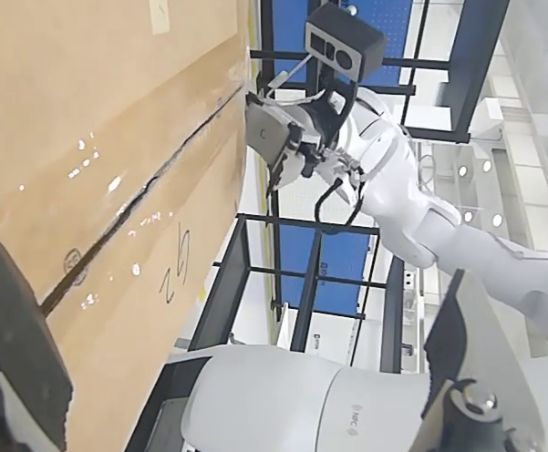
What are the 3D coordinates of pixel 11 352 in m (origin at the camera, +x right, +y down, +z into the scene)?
(-0.050, 0.024, 0.077)

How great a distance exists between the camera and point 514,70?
641.4 centimetres

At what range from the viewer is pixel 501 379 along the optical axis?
0.294ft

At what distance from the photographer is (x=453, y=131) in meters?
1.00

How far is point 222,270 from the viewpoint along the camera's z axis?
165.7 centimetres

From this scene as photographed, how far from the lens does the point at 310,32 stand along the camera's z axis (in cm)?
37.8

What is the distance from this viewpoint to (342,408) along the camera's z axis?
527 millimetres

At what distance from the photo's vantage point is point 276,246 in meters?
3.88

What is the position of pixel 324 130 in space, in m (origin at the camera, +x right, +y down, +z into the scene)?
(0.050, -0.094, 0.447)

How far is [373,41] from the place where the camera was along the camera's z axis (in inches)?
14.05

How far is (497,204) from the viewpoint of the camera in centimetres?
548.9
